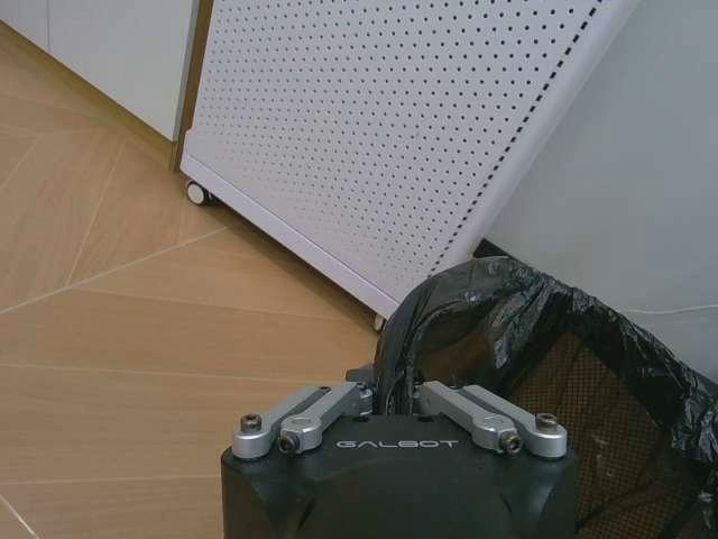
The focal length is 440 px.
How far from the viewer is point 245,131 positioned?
755 millimetres

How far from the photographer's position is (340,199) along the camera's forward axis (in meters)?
0.712

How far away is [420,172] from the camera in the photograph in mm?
631

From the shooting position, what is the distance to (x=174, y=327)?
648 mm

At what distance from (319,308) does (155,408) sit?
33.0cm

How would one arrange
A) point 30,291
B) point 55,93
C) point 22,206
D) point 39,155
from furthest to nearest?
point 55,93, point 39,155, point 22,206, point 30,291

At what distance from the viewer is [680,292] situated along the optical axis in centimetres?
98.9

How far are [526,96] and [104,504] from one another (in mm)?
649

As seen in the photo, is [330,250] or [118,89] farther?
[118,89]

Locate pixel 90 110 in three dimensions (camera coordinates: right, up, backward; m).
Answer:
(-0.622, 0.379, -1.012)

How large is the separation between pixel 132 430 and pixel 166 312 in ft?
0.641

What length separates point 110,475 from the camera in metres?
0.471

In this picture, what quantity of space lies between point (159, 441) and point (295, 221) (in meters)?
0.404

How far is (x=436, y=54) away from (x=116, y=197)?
2.043 ft

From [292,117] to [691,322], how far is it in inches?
38.47

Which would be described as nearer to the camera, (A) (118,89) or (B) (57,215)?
(B) (57,215)

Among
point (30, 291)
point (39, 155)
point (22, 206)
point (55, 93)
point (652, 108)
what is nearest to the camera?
point (30, 291)

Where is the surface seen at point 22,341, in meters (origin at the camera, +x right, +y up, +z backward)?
(-0.415, -0.082, -0.541)

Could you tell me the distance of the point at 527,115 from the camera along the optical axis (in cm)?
54.2

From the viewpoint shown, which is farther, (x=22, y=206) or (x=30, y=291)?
(x=22, y=206)

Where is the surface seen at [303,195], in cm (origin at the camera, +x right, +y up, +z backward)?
(-9.6, 13.3, -74.5)

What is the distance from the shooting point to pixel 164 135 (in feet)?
2.956

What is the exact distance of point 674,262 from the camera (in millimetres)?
972
